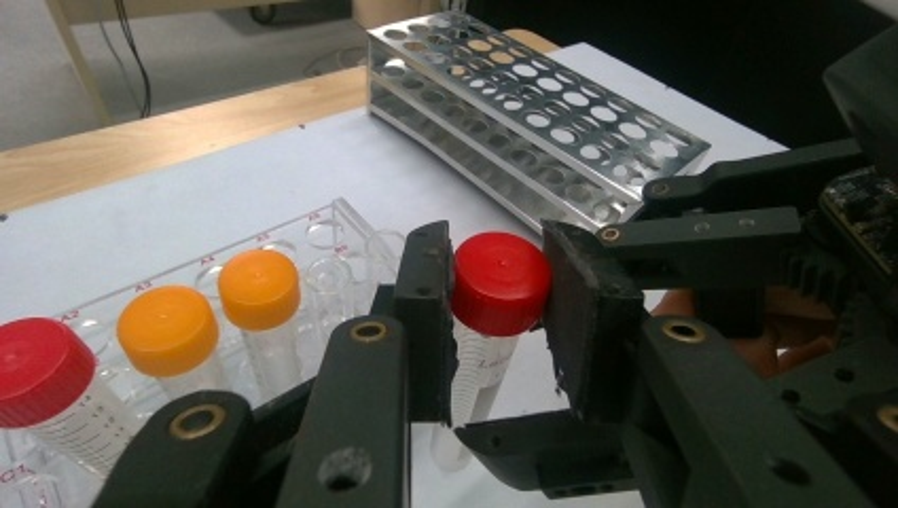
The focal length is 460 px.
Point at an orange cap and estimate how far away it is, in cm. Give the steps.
Position in the image: (166, 320)
Edge pixels: (148, 291), (187, 368)
Apparent span = √((187 − 148)² + (368 − 291)²) = 86 px
Real span ≈ 2.2 cm
Distance = focal length × real span / apparent span = 460 × 2.2 / 86 = 11.8 cm
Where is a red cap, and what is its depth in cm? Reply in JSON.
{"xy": [503, 276], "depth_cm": 9.8}
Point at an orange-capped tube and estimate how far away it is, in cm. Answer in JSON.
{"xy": [259, 274], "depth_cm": 12.3}
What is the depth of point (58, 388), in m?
0.095
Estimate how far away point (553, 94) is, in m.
0.321
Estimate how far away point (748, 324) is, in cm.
14.0
